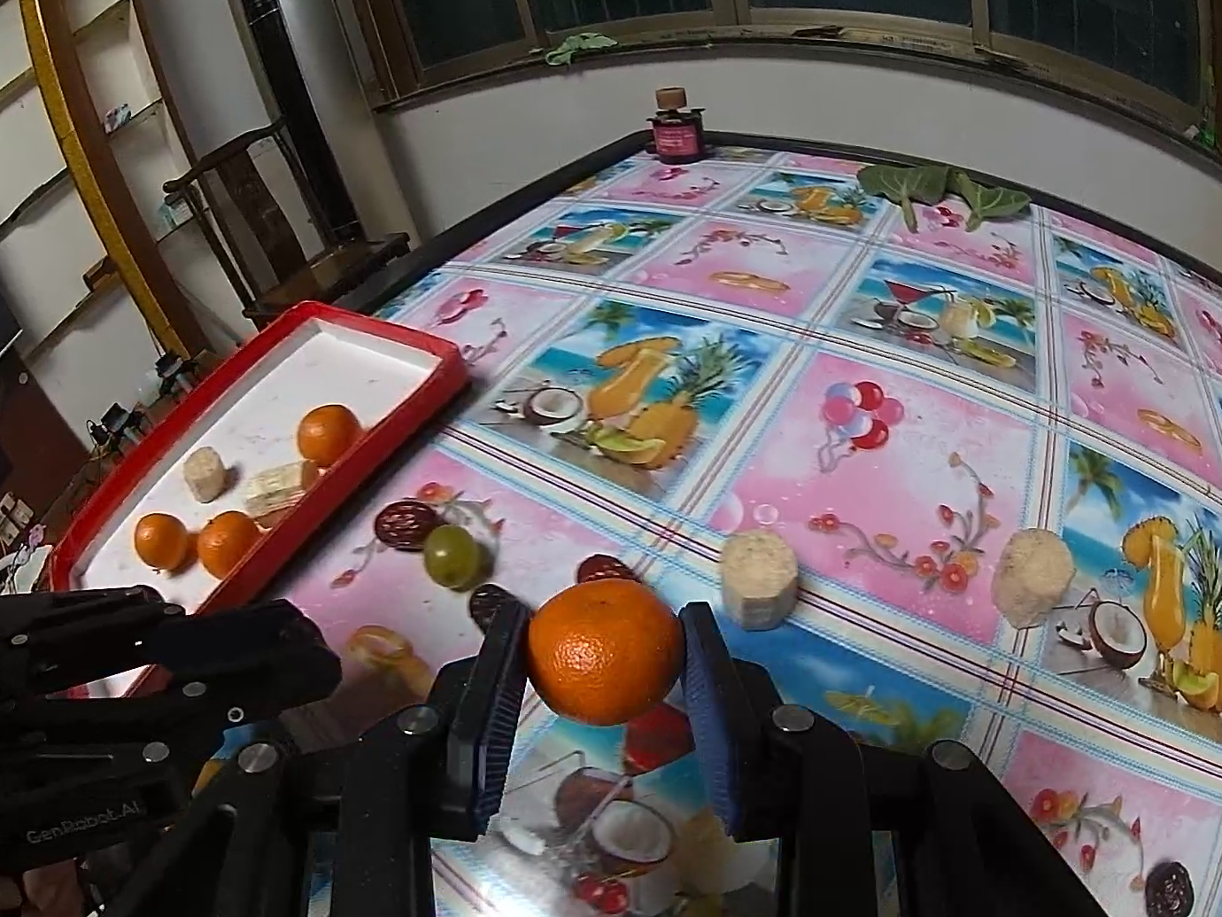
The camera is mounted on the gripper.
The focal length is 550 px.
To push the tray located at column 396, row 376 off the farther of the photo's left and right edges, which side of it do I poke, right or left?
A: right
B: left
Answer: B: left
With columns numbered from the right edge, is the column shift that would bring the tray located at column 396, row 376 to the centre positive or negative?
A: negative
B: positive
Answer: A: negative
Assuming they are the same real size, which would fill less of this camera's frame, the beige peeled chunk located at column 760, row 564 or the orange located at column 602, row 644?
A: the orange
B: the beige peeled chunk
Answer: B: the beige peeled chunk
